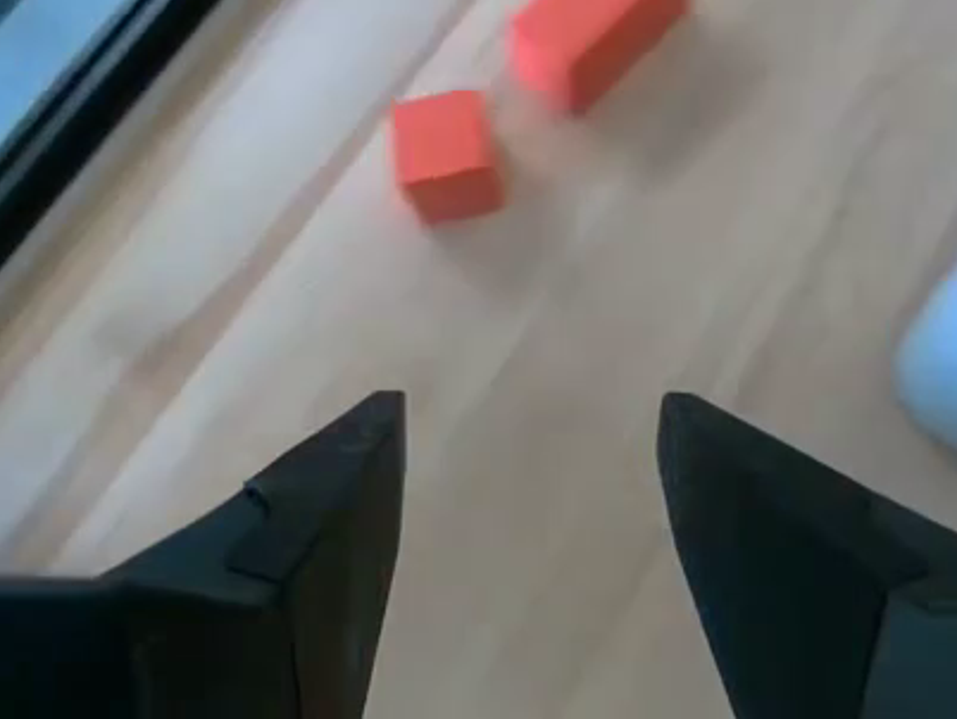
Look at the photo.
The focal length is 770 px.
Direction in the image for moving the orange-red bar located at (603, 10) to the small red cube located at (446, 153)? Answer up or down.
Down.

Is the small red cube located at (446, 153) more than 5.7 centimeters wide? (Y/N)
N.

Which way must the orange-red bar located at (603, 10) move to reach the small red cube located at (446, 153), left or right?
Left.

